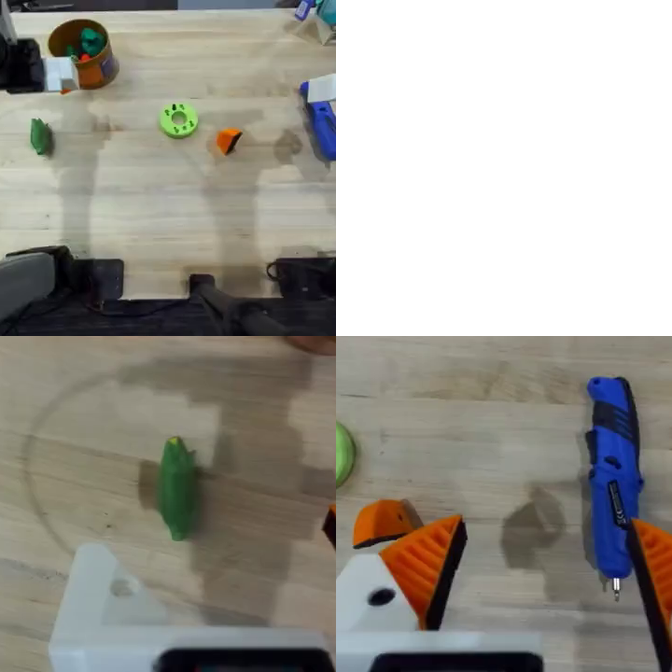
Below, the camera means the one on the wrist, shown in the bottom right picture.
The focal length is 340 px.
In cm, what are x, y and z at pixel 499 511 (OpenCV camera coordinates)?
(-0.4, 0.9, 38.3)

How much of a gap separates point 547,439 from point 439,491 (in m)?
0.133

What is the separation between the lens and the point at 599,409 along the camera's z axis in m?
0.337

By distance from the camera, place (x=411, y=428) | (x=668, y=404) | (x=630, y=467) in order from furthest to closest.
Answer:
(x=411, y=428) > (x=668, y=404) > (x=630, y=467)

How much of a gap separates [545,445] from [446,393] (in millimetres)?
126

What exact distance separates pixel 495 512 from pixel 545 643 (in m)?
0.155

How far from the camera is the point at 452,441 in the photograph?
39.0 cm

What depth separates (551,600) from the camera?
375mm

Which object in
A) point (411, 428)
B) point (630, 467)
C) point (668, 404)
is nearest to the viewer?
point (630, 467)

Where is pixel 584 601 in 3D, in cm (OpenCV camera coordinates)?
(8.9, 10.7, 37.0)

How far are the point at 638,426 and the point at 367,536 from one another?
0.280m

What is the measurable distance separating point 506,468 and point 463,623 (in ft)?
0.592

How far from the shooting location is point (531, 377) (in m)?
0.378

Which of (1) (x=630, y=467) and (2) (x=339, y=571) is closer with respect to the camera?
(1) (x=630, y=467)

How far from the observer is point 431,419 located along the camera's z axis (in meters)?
0.393

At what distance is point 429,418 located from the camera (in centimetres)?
39.4

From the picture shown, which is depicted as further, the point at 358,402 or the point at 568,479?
the point at 358,402

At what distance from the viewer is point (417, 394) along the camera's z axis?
1.299 feet

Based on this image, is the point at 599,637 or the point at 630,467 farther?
the point at 599,637

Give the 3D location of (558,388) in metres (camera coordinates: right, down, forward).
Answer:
(0.061, -0.128, 0.374)

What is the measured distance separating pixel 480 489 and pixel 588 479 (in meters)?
0.121

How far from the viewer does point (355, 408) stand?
40.5 cm

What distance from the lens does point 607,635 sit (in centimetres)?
36.7
